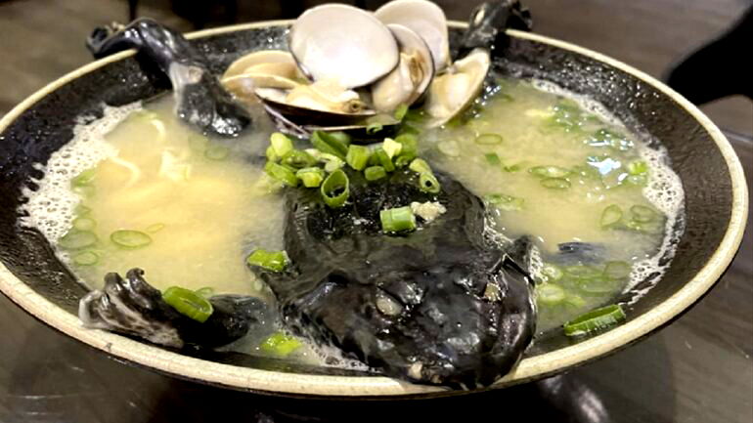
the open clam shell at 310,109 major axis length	5 cm
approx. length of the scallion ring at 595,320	2 cm
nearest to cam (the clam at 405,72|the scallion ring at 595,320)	The scallion ring
